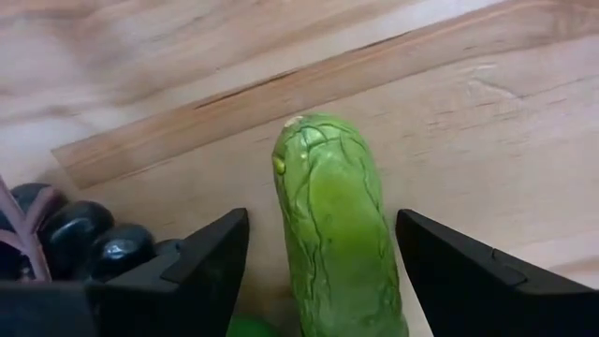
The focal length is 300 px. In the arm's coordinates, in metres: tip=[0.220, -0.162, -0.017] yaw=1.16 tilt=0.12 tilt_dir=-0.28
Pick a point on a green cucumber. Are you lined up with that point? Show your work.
Green cucumber: pixel (333, 244)
Where the gripper would land: (329, 223)
Error right in the picture: about -0.001 m
Error up in the picture: about 0.010 m (as if seen from straight overhead; perspective puts the point's pixel below the landing spot)
Picture right, in the arm's axes = (cos(yaw), sin(yaw)) = (cos(1.16), sin(1.16)) = (0.399, 0.917)
Picture up, in the arm's axes = (-sin(yaw), cos(yaw)) = (-0.917, 0.399)
Move = error right * picture right + error up * picture up = -0.001 * (0.399, 0.917) + 0.010 * (-0.917, 0.399) = (-0.010, 0.003) m
Goal = tip + move = (0.220, -0.162) + (-0.010, 0.003) = (0.210, -0.159) m
Length of the move = sqrt((-0.010)^2 + 0.003^2) = 0.010 m
Lined up (within 0.02 m)? 0.010 < 0.02, so yes
